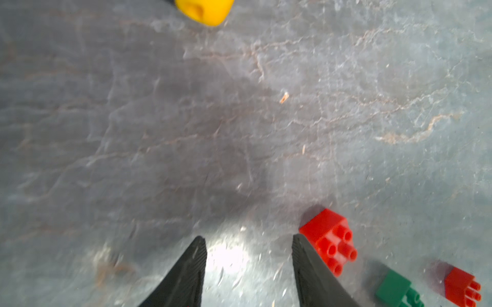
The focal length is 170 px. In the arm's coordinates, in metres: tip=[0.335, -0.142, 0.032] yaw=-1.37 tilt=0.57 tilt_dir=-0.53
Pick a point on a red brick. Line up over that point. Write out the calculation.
Red brick: at (330, 239)
Spot straight below the gripper: (234, 228)
Gap right in the image ~ 0.067 m
Gap up in the image ~ -0.012 m
Image right, in the arm's axes = (cos(yaw), sin(yaw)) = (cos(-1.37), sin(-1.37)) = (0.199, -0.980)
Image up, in the arm's axes = (-sin(yaw), cos(yaw)) = (0.980, 0.199)
Move = gap right * image right + gap up * image up = 0.067 * (0.199, -0.980) + (-0.012) * (0.980, 0.199) = (0.002, -0.068) m
New position = tip + move = (0.335, -0.142) + (0.002, -0.068) = (0.337, -0.210) m
Length of the move = sqrt(0.002**2 + (-0.068)**2) = 0.068 m
Lined up before moving (within 0.02 m)? 0.068 >= 0.02, so no
